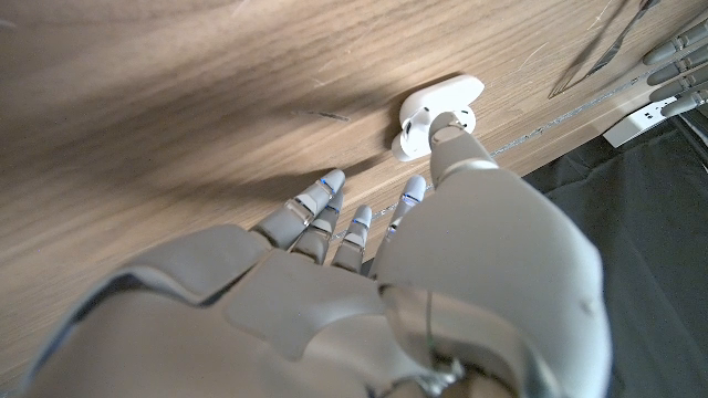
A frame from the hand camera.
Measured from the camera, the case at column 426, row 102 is 12.4 cm away.
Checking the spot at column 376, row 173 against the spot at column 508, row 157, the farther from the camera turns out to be the spot at column 508, row 157.
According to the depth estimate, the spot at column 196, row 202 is 12.2 cm from the camera.
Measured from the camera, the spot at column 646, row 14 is 17.0 cm away.
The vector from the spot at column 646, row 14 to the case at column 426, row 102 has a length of 18.5 cm.
